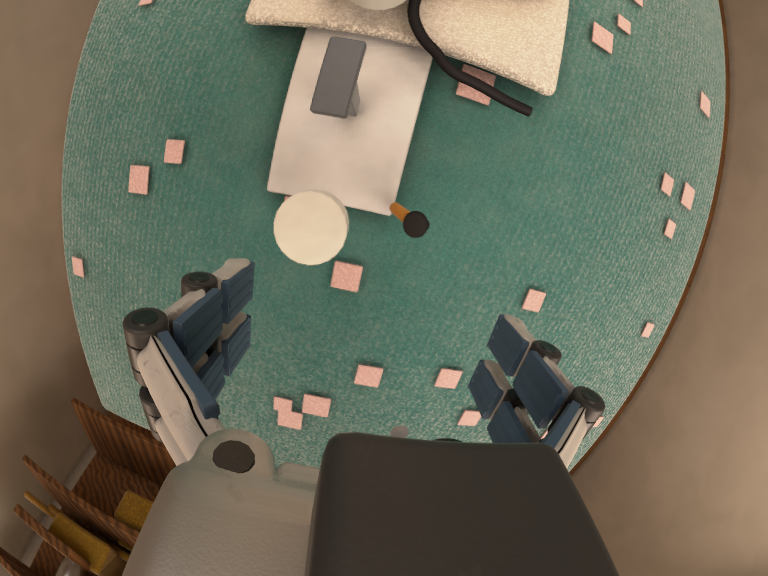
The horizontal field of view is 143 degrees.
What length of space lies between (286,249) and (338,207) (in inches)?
1.86

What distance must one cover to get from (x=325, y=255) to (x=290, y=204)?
43 millimetres

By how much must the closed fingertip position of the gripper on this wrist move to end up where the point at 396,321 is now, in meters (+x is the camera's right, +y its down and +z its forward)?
(0.020, 0.015, 0.188)

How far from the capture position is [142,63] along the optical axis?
205mm

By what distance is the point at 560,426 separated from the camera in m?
0.072

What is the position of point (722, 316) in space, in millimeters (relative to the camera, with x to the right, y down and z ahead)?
(1921, 162, 968)

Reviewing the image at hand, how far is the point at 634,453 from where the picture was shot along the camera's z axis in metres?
1.353

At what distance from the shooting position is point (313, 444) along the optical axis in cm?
41.2

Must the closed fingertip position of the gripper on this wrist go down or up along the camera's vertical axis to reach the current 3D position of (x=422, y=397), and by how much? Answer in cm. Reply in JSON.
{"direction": "down", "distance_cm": 12.1}

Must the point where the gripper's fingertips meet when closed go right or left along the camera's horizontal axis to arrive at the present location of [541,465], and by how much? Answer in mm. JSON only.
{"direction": "right", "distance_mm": 25}

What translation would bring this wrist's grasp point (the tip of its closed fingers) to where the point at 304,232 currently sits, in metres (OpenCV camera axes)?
(-0.048, -0.059, 0.055)

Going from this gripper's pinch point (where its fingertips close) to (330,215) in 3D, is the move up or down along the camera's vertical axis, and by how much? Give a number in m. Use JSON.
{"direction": "up", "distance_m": 0.070}

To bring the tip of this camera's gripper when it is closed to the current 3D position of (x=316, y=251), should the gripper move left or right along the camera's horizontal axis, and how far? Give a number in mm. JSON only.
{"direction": "left", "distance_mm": 41}

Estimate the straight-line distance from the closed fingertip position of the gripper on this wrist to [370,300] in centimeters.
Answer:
17.8

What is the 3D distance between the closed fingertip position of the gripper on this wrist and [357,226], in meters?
0.170

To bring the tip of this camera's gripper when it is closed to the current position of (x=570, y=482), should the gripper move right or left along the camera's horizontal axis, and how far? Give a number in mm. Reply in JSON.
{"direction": "right", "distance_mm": 29}

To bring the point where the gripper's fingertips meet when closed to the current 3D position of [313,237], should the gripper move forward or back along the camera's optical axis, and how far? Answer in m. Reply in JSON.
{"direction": "forward", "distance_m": 0.056}

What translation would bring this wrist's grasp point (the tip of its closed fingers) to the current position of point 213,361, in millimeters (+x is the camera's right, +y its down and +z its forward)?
(-60, 7, -45)

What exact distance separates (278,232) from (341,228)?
44 mm

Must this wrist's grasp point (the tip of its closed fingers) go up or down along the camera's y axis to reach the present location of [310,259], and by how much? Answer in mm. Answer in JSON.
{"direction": "up", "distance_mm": 41}
